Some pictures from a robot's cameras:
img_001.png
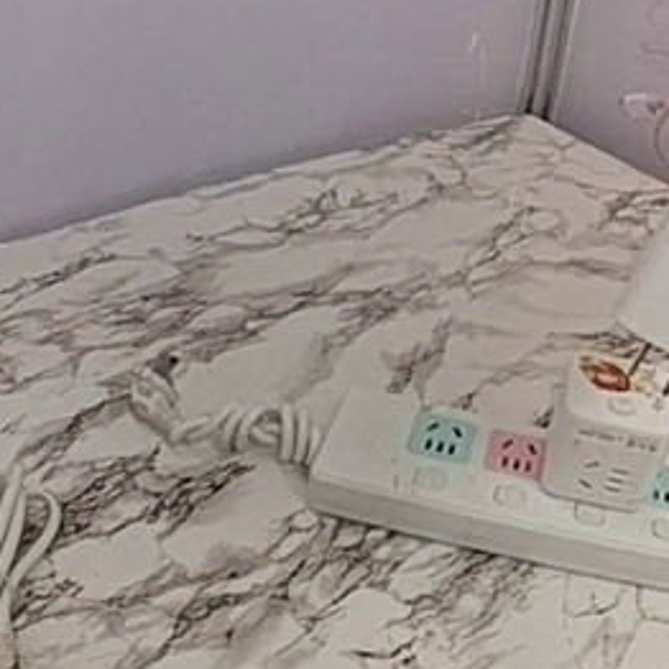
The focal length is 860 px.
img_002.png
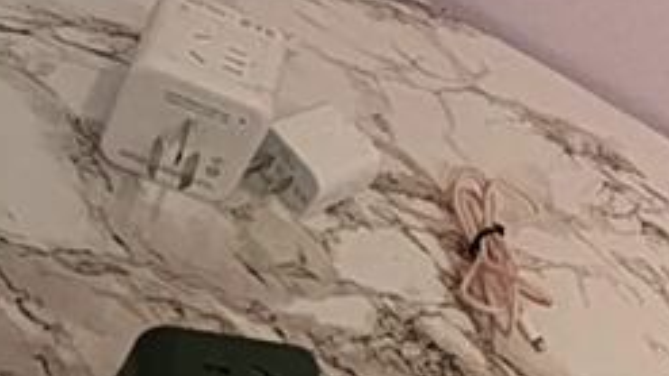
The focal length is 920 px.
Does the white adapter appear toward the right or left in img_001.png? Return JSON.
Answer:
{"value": "right"}
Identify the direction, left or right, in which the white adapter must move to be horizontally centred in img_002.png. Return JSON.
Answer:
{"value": "right"}
